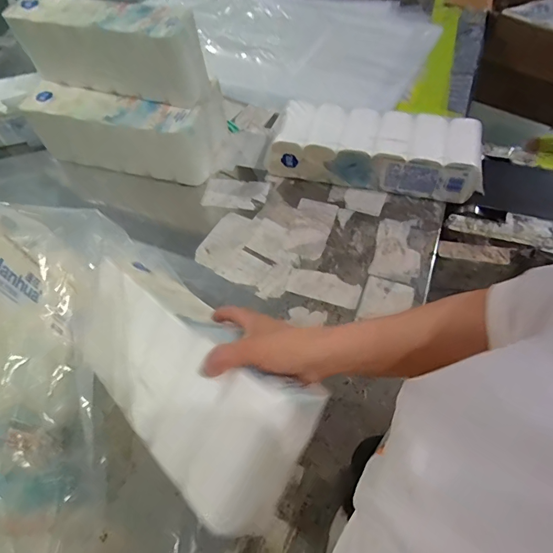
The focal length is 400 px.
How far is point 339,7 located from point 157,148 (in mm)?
753

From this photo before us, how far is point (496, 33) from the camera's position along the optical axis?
1324 millimetres

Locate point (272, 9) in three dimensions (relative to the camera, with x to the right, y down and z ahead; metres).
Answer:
(-0.012, -0.801, 1.193)

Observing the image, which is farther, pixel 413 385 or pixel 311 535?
pixel 311 535

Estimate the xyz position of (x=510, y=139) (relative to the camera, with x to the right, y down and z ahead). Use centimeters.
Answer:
(93.2, -54.5, 159.1)

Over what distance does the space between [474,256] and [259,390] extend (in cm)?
53.2

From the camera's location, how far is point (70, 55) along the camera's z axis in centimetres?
75.9

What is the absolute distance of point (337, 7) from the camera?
113.2cm

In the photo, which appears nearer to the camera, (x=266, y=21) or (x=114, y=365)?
(x=114, y=365)

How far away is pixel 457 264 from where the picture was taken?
0.717 metres

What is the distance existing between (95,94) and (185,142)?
0.825ft

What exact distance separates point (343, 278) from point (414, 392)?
41.8 centimetres

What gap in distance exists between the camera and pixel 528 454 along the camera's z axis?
0.624 ft

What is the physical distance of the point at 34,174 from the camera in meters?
0.999

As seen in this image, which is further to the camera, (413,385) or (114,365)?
(114,365)

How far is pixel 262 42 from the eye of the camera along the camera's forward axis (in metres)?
1.120

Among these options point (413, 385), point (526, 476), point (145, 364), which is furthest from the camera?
point (145, 364)

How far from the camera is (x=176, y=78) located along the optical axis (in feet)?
2.317

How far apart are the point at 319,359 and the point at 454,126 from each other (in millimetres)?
628

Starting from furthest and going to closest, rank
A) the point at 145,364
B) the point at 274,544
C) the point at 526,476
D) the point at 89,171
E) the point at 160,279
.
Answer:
the point at 89,171 > the point at 160,279 > the point at 274,544 > the point at 145,364 > the point at 526,476

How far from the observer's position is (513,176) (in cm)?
79.5

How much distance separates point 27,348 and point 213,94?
0.585 metres

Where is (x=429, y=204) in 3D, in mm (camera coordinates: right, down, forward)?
(297, -140, 777)
